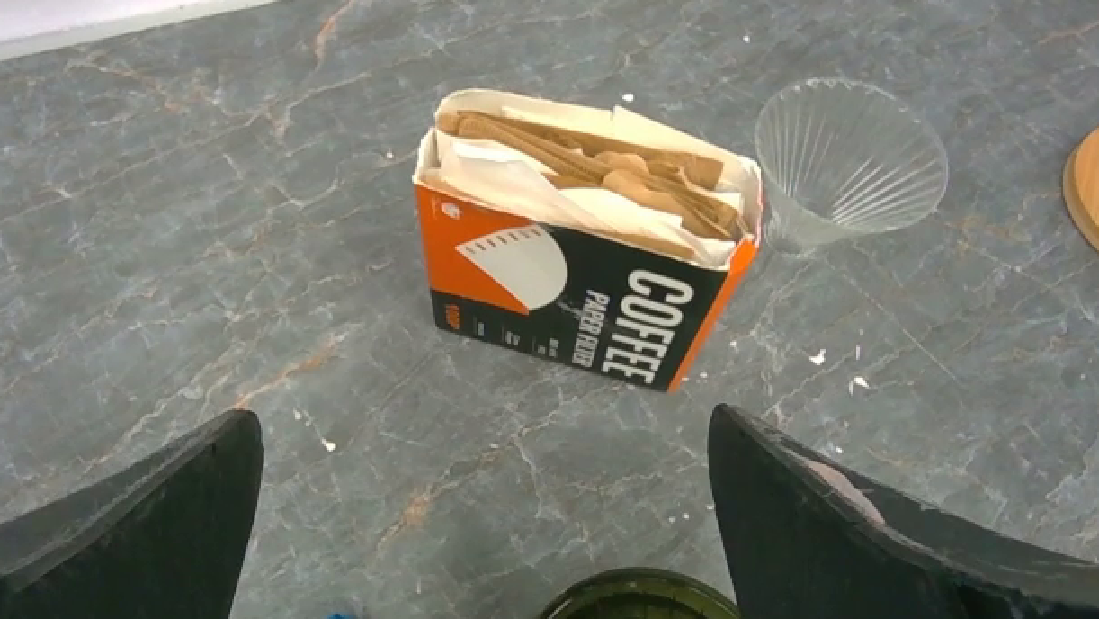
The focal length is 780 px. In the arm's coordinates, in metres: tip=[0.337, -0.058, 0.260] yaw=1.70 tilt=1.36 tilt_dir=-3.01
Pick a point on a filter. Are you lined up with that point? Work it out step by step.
Filter: pixel (518, 254)
Spot straight below the gripper: (496, 607)
Offset right in the image ≈ 0.012 m
Offset up in the image ≈ 0.132 m
Image right, in the arm's axes = (cos(yaw), sin(yaw)) = (cos(1.70), sin(1.70)) = (-0.129, 0.992)
Image up, in the arm's axes = (-sin(yaw), cos(yaw)) = (-0.992, -0.129)
Move = offset right × image right + offset up × image up = 0.012 × (-0.129, 0.992) + 0.132 × (-0.992, -0.129) = (-0.132, -0.005) m
New position = tip + move = (0.337, -0.058) + (-0.132, -0.005) = (0.205, -0.063) m
Length of the move = √((-0.132)² + (-0.005)²) = 0.132 m
Lined up (within 0.02 m)? 0.132 ≥ 0.02, so no
